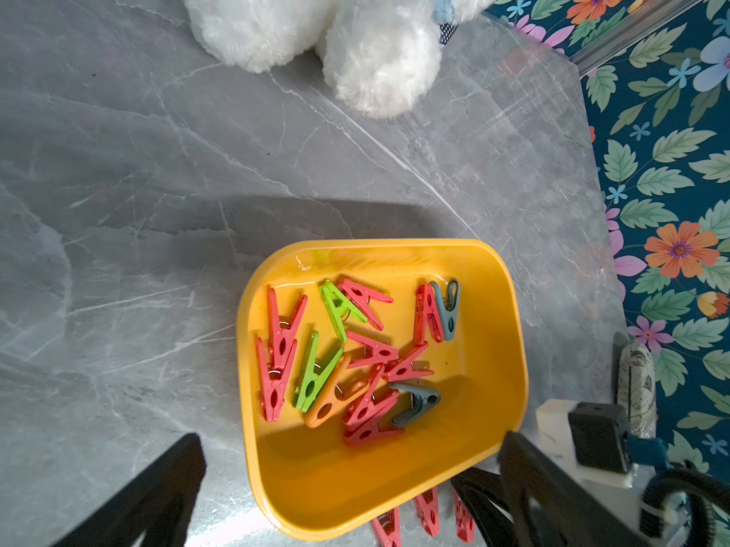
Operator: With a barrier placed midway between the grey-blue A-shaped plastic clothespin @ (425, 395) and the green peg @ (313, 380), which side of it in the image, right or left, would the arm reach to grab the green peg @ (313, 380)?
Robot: left
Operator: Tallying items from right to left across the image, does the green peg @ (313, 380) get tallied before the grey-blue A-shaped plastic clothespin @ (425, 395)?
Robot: no
